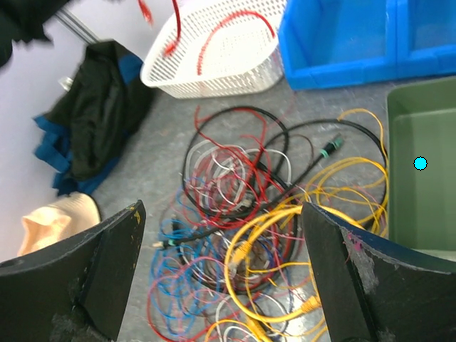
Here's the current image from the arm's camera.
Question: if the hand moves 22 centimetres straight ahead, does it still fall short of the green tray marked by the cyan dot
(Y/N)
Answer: N

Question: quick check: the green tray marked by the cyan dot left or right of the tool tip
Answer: right

